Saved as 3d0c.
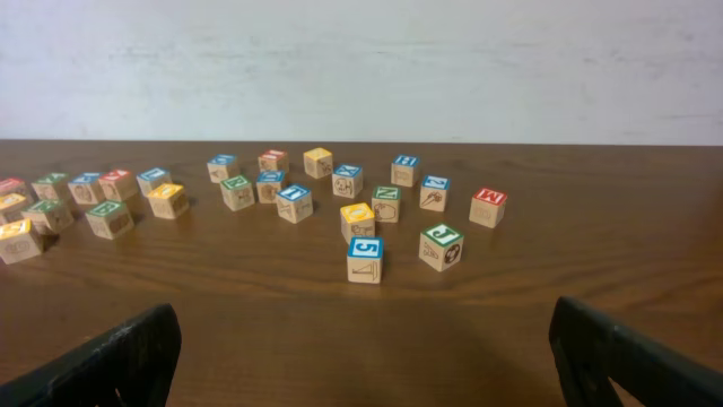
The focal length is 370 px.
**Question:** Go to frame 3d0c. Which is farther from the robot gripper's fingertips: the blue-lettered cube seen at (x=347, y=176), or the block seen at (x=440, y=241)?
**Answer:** the blue-lettered cube

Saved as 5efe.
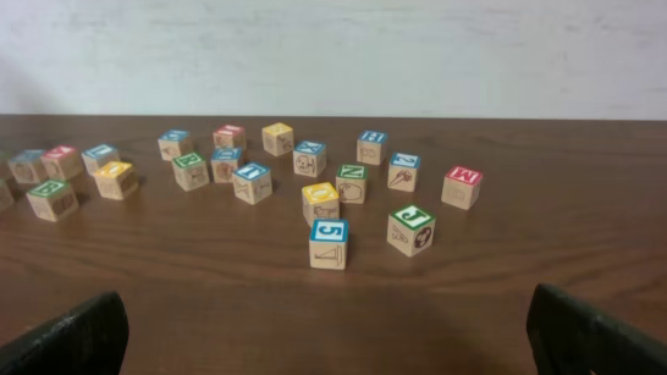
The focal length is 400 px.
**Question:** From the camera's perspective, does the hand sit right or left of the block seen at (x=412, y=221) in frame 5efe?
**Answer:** left

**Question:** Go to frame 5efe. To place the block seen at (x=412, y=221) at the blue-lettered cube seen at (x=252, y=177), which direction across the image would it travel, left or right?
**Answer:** left

